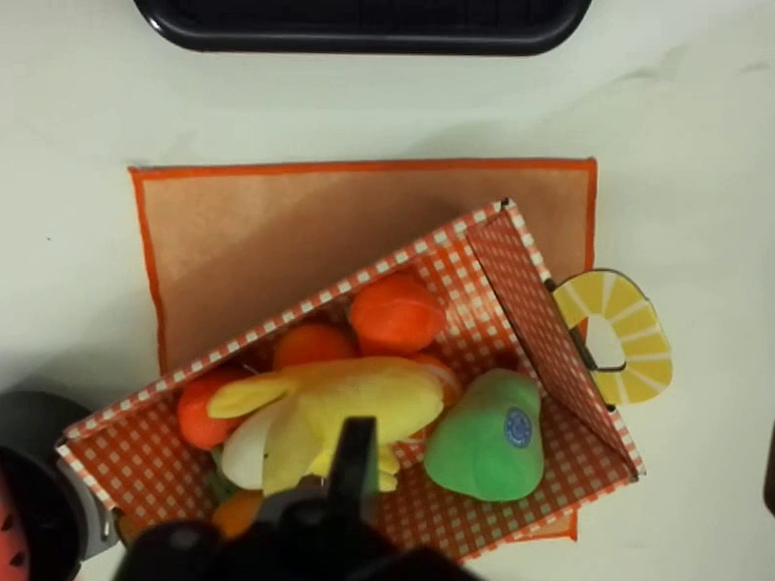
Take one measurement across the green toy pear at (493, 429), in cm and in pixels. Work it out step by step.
True size ~ 7.7 cm
Opposite edges: (471, 497), (514, 371)
Apparent size = sqrt((514 - 471)**2 + (497 - 371)**2) = 133 px
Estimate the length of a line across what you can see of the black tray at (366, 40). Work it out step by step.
True size ~ 22.3 cm
Opposite edges: (152, 27), (577, 27)
Apparent size = 577 - 152 = 425 px
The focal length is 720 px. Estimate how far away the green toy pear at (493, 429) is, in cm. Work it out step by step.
Depth = focal length * true size / apparent size = 720 * 7.7 / 133 = 41.7 cm
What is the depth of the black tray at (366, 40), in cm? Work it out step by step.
Depth = focal length * true size / apparent size = 720 * 22.3 / 425 = 37.8 cm
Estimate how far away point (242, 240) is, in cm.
44.0
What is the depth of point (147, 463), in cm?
41.8
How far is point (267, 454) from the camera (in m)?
0.348
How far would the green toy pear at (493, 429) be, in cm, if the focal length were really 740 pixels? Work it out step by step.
Depth = focal length * true size / apparent size = 740 * 7.7 / 133 = 42.8 cm
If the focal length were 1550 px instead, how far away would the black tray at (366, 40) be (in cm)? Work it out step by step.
Depth = focal length * true size / apparent size = 1550 * 22.3 / 425 = 81.3 cm
